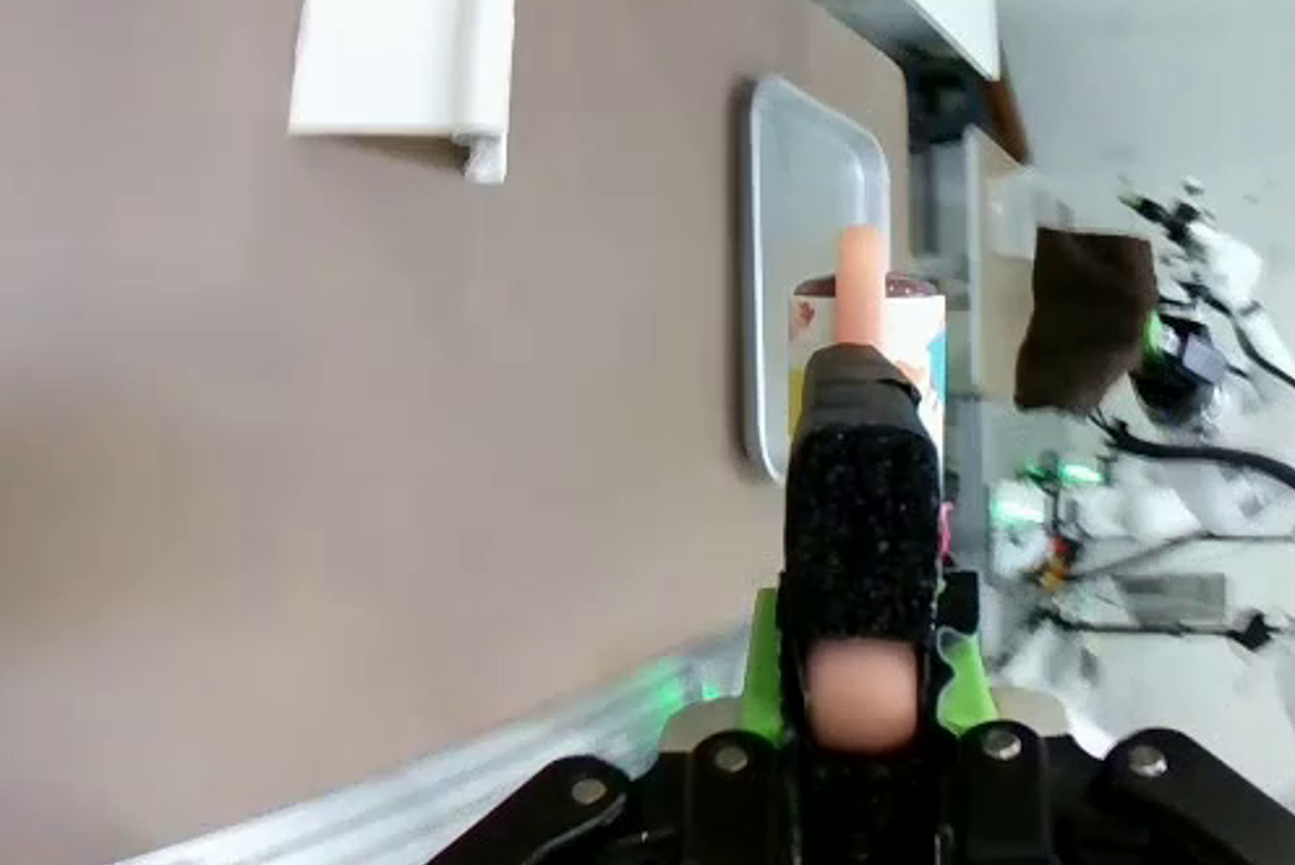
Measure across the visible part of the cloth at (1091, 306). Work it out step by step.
Actual size ≈ 14.4 cm
Endpoints: (1073, 412), (1103, 237)
Size in pixels = √((1103 − 1073)² + (412 − 237)²) = 178 px
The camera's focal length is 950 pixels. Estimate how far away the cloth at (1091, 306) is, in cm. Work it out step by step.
Depth = focal length × actual size ÷ size in pixels = 950 × 14.4 ÷ 178 = 76.9 cm
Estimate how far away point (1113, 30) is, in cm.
352.9
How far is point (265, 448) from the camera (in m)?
0.411
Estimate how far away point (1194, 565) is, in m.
2.864
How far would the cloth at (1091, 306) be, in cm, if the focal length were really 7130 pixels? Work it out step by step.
Depth = focal length × actual size ÷ size in pixels = 7130 × 14.4 ÷ 178 = 576.8 cm
